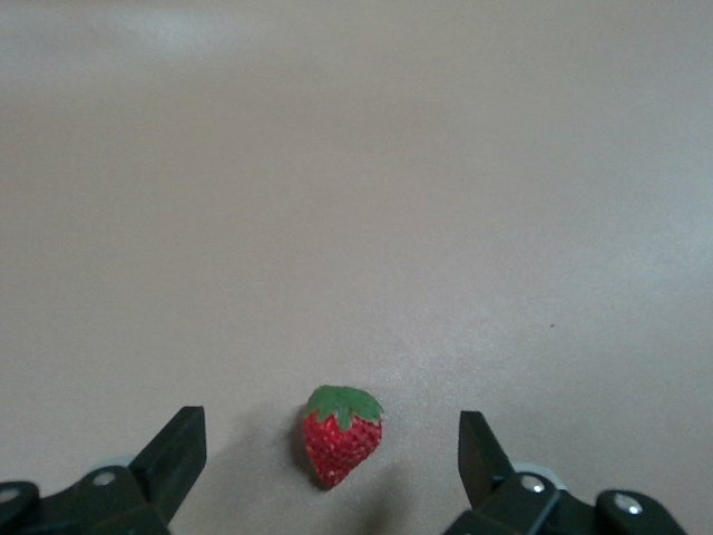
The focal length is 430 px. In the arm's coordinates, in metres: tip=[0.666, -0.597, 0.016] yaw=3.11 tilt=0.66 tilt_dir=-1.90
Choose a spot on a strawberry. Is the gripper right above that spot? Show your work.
Strawberry: pixel (342, 420)
Spot straight below the gripper: (332, 435)
Gap right in the image ≈ 0.002 m
Gap up in the image ≈ 0.003 m
Image right, in the arm's axes = (cos(yaw), sin(yaw)) = (cos(3.11), sin(3.11)) = (-1.000, 0.032)
Image up, in the arm's axes = (-sin(yaw), cos(yaw)) = (-0.032, -1.000)
Move = gap right × image right + gap up × image up = 0.002 × (-1.000, 0.032) + 0.003 × (-0.032, -1.000) = (-0.002, -0.003) m
New position = tip + move = (0.666, -0.597) + (-0.002, -0.003) = (0.664, -0.600) m
Length of the move = √((-0.002)² + (-0.003)²) = 0.004 m
Lined up (within 0.02 m)? 0.004 < 0.02, so yes
